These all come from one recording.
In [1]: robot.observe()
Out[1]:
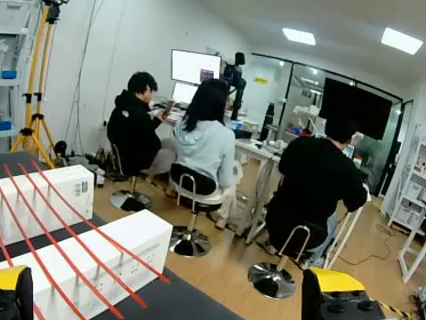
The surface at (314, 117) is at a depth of 9.1 feet.
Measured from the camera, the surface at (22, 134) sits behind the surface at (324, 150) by 0.8 feet.
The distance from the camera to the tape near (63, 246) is 0.8 feet.
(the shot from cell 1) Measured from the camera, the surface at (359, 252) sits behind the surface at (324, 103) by 1.2 feet.
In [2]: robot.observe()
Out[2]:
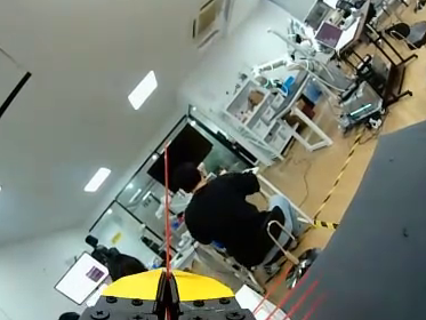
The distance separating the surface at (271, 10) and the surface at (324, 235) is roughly 17.8 feet.
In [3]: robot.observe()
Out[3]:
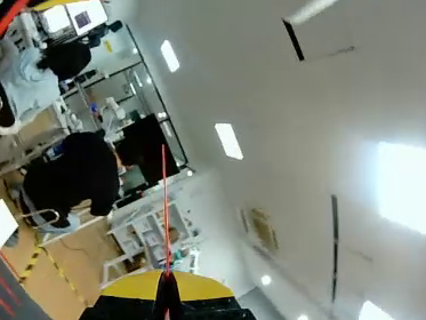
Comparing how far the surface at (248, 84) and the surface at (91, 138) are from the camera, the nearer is the surface at (91, 138).
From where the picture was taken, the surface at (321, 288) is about 9.5 feet away.
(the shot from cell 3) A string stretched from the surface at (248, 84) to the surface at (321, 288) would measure 9.7 feet.
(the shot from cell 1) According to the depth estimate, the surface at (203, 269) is 5.0 feet from the camera.
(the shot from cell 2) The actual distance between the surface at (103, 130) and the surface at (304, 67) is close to 9.7 feet.
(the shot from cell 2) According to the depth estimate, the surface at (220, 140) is 20.5 feet from the camera.
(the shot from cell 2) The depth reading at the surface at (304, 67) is 8.0 feet.
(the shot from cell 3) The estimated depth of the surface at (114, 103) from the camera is 9.7 feet.
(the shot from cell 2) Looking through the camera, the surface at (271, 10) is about 16.5 feet away.
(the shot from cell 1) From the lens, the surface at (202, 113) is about 4.4 feet away.
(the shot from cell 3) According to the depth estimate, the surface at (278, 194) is 10.5 feet from the camera.
